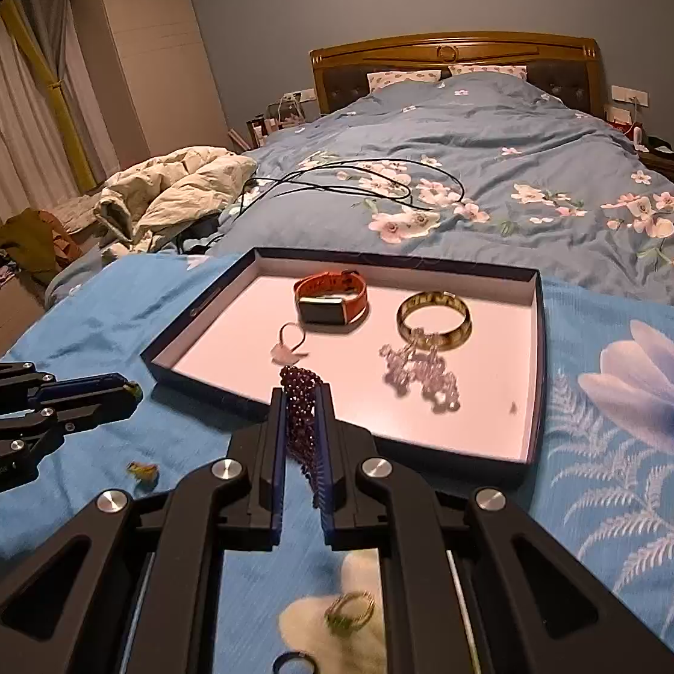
Q: Need depth of the headboard near (561, 66) from the camera. Reply in plain English.
A: The depth of the headboard near (561, 66) is 128 cm.
Q: Could you tell me the width of the orange-strapped watch near (340, 302)? Reply in plain English.
A: The physical width of the orange-strapped watch near (340, 302) comes out to 6 cm.
Q: The orange-strapped watch near (340, 302) is how far from the camera? Reply in plain English.
A: The distance from the camera to the orange-strapped watch near (340, 302) comes out to 30 cm.
